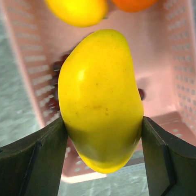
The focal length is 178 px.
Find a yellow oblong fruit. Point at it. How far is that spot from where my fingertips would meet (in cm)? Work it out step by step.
Where the fingertips would meet: at (106, 119), depth ≈ 14.9 cm
Yellow oblong fruit: at (100, 98), depth ≈ 10.7 cm
Forward = object depth - fingertip depth = 10.7 - 14.9 = -4.2 cm
Right of the fingertips ≈ -0.2 cm
Down from the fingertips ≈ -1.8 cm
Distance = √(forward² + right² + down²) = √((-4.2)² + (-0.2)² + (-1.8)²) = 4.6 cm
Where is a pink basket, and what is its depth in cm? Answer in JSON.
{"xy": [182, 61], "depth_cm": 24.4}
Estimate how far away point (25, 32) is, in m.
0.227
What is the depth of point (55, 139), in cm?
10.9
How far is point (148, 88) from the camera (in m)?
0.300
